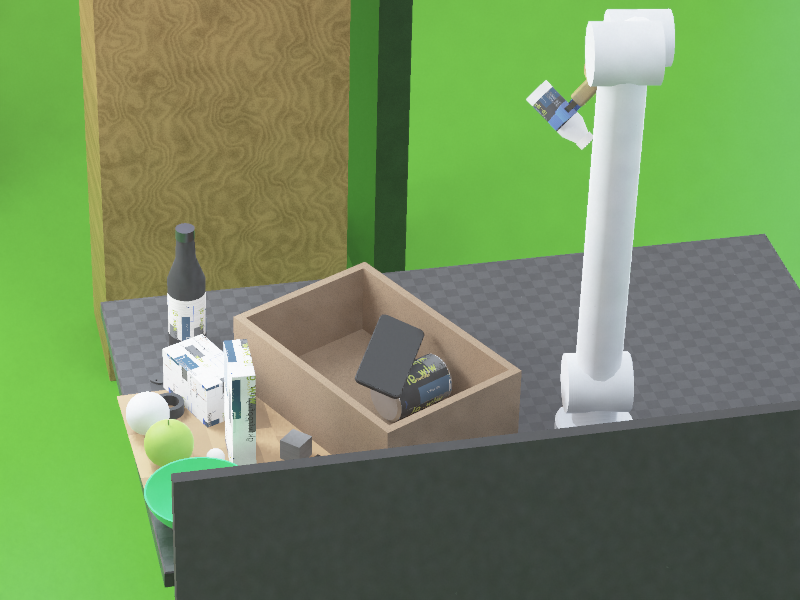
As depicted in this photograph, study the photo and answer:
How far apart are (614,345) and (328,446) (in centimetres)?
46.0

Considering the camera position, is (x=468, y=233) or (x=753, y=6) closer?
(x=468, y=233)

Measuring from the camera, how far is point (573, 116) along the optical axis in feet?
14.332

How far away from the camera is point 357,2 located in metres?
5.602

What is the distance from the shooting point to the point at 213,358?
4160 mm

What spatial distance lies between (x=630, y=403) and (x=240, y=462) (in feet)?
1.940

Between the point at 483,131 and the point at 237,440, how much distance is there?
102.54 inches

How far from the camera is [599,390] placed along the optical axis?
13.256 ft

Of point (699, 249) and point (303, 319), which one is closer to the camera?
point (303, 319)

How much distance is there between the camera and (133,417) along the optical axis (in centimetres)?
408.0

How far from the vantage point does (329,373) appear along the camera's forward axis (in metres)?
4.261

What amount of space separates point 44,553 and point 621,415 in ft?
4.755

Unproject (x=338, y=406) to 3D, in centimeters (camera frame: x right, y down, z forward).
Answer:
(-9.2, 15.9, 402.2)

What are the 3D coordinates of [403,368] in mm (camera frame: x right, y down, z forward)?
(5, 105, 4134)

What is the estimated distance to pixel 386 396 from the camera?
4132mm

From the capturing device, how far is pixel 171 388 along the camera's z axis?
419.8cm

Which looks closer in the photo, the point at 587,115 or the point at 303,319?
the point at 303,319
